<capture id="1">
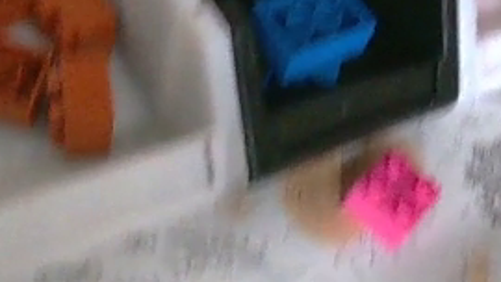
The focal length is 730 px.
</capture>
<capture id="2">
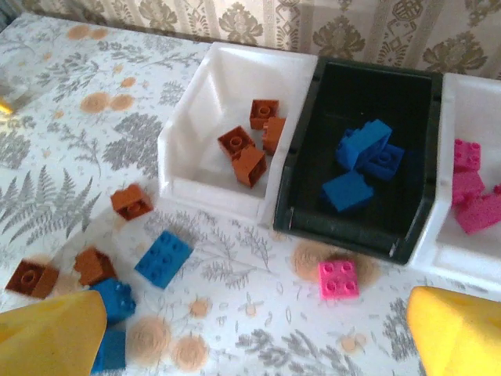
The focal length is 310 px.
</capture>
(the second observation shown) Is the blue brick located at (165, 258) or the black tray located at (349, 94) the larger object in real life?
the black tray
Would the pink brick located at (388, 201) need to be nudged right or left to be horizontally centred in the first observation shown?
left
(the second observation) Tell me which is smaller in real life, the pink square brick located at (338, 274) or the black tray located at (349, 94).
the pink square brick
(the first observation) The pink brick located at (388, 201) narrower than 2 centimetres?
nope
